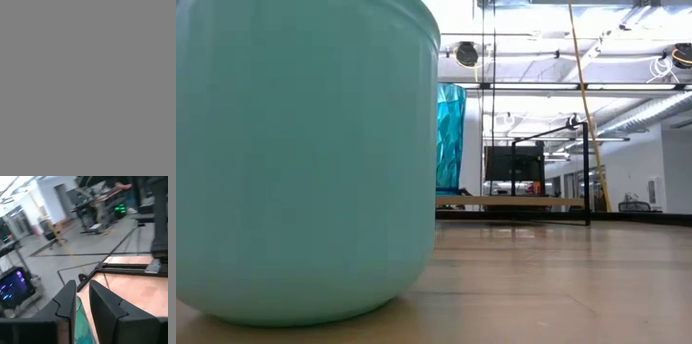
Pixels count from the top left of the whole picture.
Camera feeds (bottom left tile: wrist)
Operator: Give the straight-line distance between the cup near column 80, row 318 and the tool tip. A rough figure will do. Don't use digits.
Robot: Three hundred six millimetres
